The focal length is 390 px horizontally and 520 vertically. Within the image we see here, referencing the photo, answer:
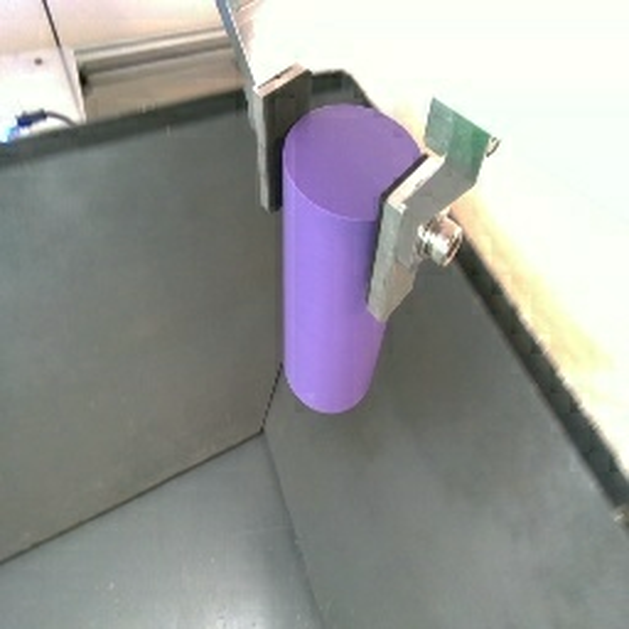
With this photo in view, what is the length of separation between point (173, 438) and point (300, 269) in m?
0.233

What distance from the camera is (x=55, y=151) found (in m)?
0.266

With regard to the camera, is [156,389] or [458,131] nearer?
[458,131]

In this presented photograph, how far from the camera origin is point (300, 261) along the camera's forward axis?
141 millimetres

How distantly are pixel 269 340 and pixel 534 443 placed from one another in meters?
0.210

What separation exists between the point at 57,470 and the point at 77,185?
0.165 m

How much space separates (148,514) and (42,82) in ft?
1.659

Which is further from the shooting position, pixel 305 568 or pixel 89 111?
pixel 89 111

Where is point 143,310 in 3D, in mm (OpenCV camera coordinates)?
(-129, -4, 302)

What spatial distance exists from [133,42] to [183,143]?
18.58 inches

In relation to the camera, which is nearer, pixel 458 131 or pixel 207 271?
pixel 458 131

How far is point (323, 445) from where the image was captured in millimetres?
316

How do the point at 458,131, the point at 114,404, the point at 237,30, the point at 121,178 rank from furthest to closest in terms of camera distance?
the point at 114,404
the point at 121,178
the point at 237,30
the point at 458,131

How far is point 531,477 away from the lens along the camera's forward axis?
23.0 cm

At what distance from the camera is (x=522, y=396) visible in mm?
240

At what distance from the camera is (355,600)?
0.280 meters

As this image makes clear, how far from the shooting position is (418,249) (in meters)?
0.111

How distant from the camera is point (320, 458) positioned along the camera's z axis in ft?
1.035

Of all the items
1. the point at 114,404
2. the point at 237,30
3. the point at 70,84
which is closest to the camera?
the point at 237,30

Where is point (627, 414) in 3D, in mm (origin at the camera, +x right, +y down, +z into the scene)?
(251, 57, 299)

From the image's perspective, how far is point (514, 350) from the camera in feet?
0.843

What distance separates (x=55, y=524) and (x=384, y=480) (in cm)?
26.0

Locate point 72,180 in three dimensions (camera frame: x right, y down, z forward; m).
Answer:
(-0.167, -0.073, 0.272)
